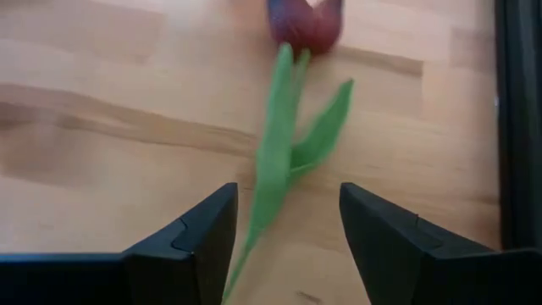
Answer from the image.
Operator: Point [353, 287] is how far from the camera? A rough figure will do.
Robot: around 15 centimetres
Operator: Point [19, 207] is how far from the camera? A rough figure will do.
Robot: around 16 centimetres
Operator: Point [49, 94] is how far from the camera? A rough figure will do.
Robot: around 18 centimetres
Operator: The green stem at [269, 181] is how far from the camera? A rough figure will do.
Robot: around 15 centimetres
